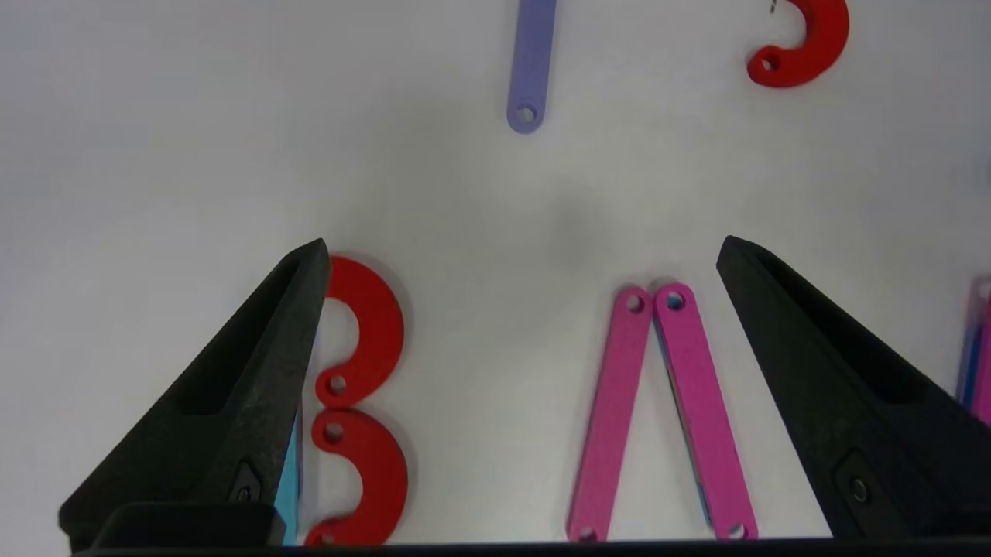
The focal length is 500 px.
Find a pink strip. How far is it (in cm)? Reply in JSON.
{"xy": [676, 308], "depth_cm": 24.6}
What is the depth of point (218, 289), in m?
0.239
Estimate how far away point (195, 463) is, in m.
0.067
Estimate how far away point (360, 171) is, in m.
0.247
